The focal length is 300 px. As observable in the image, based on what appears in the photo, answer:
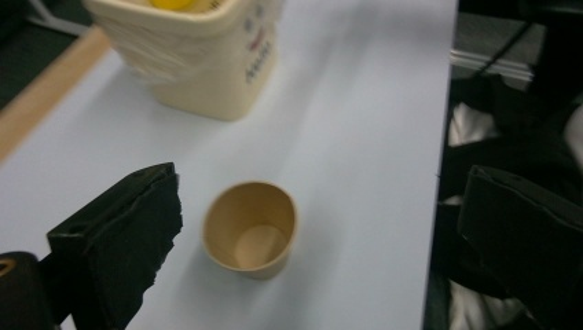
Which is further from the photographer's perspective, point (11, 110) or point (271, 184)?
point (11, 110)

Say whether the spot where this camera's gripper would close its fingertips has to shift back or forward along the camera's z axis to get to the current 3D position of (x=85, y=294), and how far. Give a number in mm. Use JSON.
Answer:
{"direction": "back", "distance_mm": 55}

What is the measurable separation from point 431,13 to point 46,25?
1.958 meters

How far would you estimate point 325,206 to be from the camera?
1.042ft

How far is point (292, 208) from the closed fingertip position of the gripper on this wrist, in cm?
13.0

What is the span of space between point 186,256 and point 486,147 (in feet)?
1.098

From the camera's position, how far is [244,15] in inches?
11.49

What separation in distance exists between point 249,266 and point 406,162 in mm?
205

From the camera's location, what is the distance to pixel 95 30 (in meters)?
0.530

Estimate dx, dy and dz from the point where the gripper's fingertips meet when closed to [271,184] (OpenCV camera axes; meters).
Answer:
(-0.026, 0.008, 0.129)

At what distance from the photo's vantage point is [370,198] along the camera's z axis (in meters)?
0.320

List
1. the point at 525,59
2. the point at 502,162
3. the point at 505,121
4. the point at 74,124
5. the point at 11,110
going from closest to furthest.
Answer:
the point at 502,162, the point at 505,121, the point at 74,124, the point at 11,110, the point at 525,59

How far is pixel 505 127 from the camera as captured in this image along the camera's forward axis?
0.349 meters

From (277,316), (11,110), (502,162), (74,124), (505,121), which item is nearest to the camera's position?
(277,316)

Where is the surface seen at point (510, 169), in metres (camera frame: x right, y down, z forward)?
(0.210, 0.004, 0.283)

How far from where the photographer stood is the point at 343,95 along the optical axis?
15.62 inches

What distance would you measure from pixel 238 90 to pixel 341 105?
0.134 metres

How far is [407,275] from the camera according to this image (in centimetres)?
27.8

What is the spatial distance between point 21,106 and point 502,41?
1.562 meters

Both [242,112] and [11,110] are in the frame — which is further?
[11,110]

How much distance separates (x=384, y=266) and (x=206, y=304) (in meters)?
0.170

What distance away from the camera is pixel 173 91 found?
36.1cm

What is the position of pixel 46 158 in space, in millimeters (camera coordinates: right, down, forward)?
(-305, -8, 367)

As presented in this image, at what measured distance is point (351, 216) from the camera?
311mm

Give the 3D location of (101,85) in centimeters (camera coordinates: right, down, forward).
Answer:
(-27.6, -11.5, 43.0)

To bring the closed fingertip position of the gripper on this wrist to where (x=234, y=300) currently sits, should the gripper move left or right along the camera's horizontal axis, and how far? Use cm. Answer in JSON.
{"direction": "left", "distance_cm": 6.2}

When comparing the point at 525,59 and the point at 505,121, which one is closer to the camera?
the point at 505,121
